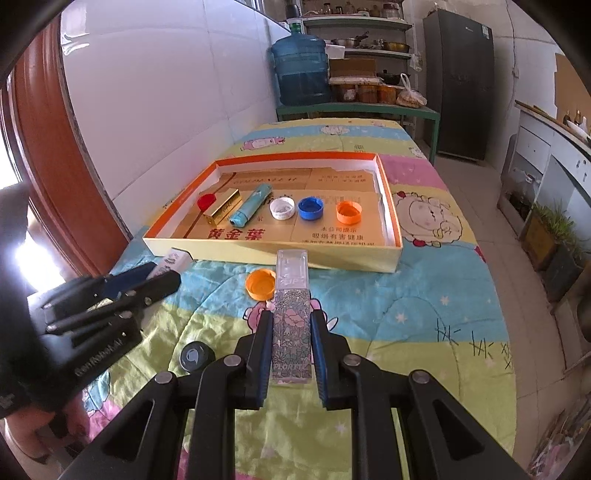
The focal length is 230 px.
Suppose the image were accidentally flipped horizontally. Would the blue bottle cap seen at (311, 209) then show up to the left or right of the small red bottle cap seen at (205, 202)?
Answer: left
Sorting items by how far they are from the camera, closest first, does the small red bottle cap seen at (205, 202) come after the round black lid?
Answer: yes
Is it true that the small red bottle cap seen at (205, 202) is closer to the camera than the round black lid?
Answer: no
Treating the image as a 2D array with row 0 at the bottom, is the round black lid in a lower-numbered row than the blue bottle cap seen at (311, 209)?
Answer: yes
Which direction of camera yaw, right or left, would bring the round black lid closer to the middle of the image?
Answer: left
